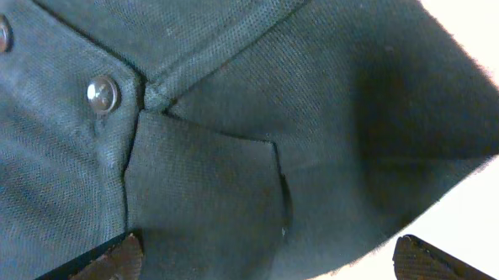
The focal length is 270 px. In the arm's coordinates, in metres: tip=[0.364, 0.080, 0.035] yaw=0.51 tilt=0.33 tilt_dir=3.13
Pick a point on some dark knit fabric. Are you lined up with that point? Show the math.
Dark knit fabric: pixel (252, 142)
Going straight down, the gripper lands at: (278, 225)
Error right in the image ≈ -0.011 m
Error up in the image ≈ 0.034 m
Image right, in the arm's axes = (cos(yaw), sin(yaw)) = (cos(0.51), sin(0.51)) = (0.873, 0.488)
Image up, in the arm's axes = (-sin(yaw), cos(yaw)) = (-0.488, 0.873)
Move = error right * image right + error up * image up = -0.011 * (0.873, 0.488) + 0.034 * (-0.488, 0.873) = (-0.026, 0.024) m
Goal = tip + move = (0.364, 0.080) + (-0.026, 0.024) = (0.338, 0.104) m
Length of the move = sqrt((-0.026)^2 + 0.024^2) = 0.035 m
Lined up (within 0.02 m)? 0.035 >= 0.02, so no
